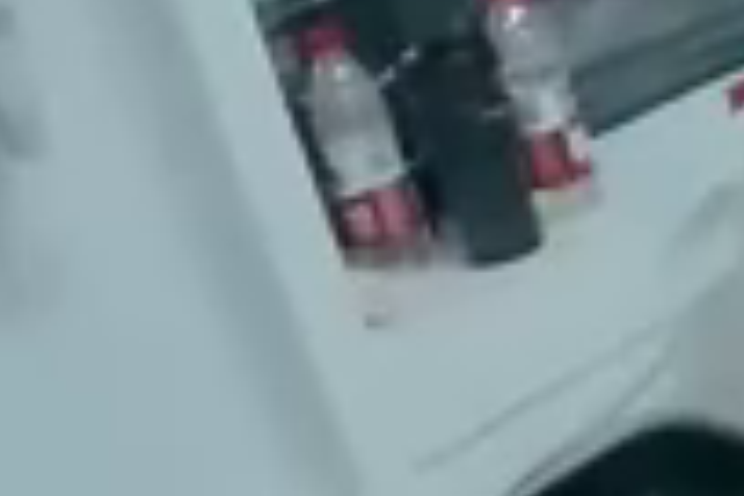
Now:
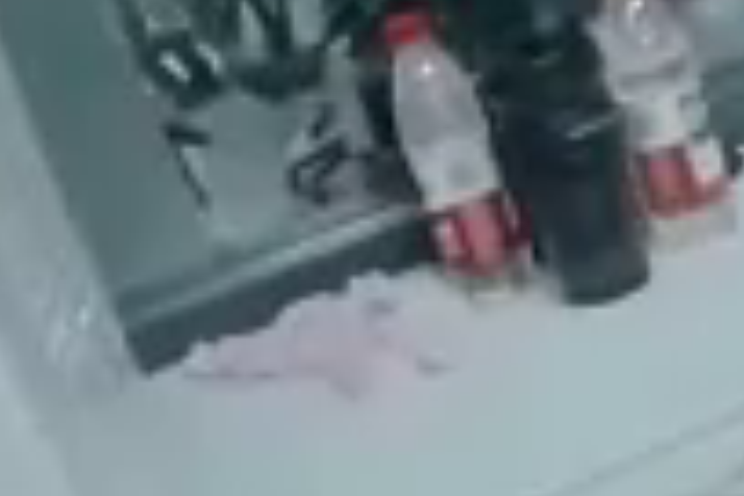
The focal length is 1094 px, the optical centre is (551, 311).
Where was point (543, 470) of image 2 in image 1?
[481, 401]
